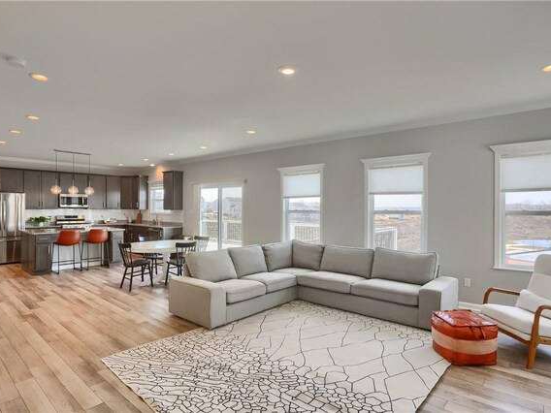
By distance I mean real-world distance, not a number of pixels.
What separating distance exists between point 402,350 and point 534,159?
296 centimetres

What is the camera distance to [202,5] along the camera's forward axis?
202 centimetres

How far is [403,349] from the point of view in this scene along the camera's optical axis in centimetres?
329

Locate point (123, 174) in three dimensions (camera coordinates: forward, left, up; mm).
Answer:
(10918, 5140, 1098)

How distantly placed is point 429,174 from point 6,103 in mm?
5696

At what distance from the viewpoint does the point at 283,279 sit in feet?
15.5

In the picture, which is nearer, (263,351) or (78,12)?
(78,12)

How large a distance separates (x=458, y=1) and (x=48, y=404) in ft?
12.9

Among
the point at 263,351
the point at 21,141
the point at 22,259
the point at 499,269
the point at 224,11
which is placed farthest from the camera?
the point at 22,259

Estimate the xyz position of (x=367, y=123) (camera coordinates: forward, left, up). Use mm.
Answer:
(4940, -1424, 1285)

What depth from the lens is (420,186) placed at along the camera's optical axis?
4.93m

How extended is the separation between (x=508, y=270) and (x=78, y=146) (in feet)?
26.2

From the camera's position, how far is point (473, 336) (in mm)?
2967

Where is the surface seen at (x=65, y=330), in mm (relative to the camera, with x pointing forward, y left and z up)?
(3796, 2466, -1455)

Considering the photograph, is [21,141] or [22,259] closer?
[21,141]

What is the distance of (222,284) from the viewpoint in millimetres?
4171

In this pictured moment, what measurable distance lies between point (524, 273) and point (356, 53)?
140 inches

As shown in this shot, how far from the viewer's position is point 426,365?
117 inches

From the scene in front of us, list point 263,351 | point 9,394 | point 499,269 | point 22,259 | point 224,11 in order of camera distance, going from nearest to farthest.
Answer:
point 224,11
point 9,394
point 263,351
point 499,269
point 22,259

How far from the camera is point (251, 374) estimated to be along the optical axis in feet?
9.20

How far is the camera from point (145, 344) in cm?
341

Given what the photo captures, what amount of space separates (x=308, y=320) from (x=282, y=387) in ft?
5.11

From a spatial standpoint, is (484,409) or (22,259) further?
(22,259)
